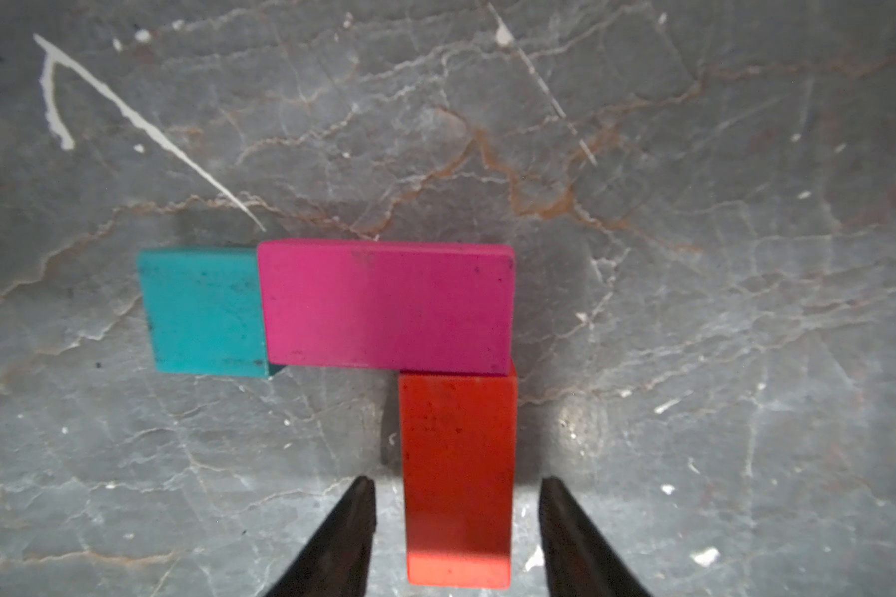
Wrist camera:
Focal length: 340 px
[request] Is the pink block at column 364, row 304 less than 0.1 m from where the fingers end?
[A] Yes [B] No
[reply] A
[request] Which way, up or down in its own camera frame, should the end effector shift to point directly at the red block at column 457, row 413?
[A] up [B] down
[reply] A
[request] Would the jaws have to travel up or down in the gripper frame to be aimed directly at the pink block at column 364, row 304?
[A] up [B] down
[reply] A
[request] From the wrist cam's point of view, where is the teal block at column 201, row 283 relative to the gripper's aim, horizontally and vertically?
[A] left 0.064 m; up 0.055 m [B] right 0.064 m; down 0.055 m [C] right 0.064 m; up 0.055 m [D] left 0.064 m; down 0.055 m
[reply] A
